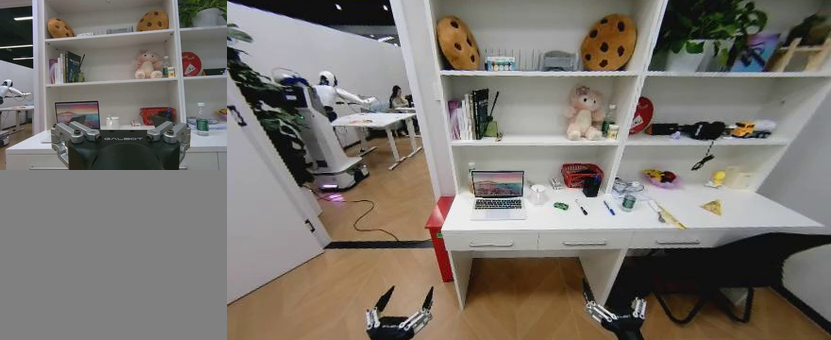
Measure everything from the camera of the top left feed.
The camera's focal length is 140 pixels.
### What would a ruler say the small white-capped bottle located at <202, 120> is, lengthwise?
around 17.9 centimetres

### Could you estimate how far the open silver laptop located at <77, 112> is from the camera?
around 92.9 centimetres

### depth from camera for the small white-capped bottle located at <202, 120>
around 74.4 centimetres

